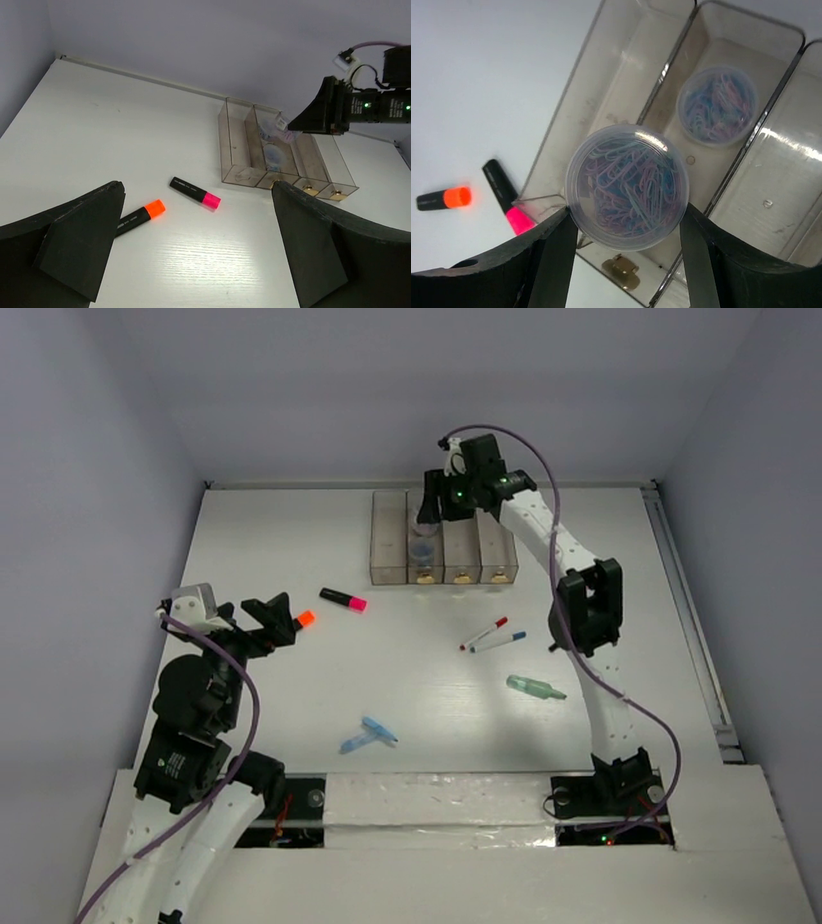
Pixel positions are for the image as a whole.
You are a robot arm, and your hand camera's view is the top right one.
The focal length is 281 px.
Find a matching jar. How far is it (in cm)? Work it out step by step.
Location: (716, 106)
Edges: (677, 106), (758, 106)
Size in the image = 758 - 677 = 81 px
Real size ≈ 7.1 cm
Depth = focal length * real size / size in the image = 281 * 7.1 / 81 = 24.6 cm
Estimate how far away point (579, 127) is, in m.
0.31
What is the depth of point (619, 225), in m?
0.14
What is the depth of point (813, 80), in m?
0.22
